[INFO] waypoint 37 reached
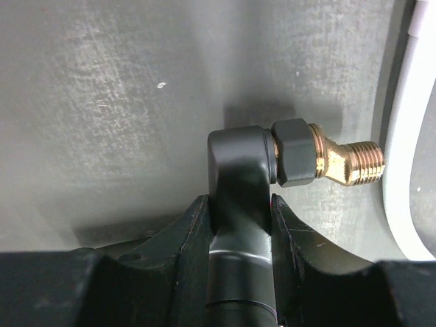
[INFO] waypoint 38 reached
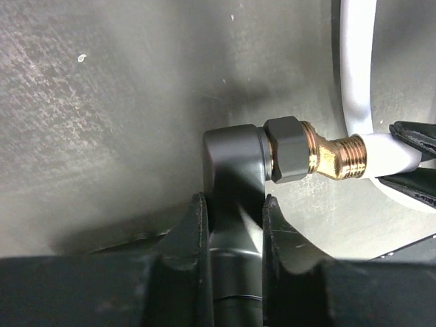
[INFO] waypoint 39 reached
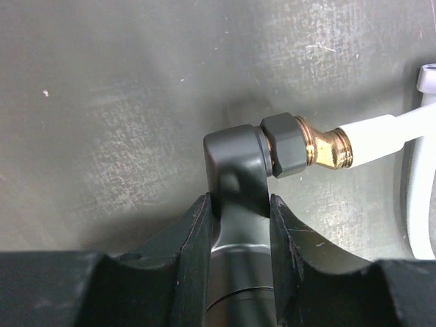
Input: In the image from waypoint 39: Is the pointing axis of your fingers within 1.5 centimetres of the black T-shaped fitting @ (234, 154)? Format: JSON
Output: {"estimate": false}
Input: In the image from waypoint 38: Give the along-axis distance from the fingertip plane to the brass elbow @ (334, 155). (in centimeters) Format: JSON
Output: {"estimate_cm": 0.8}
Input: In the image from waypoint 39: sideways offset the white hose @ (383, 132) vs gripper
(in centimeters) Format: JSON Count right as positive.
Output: {"right_cm": 6.8}
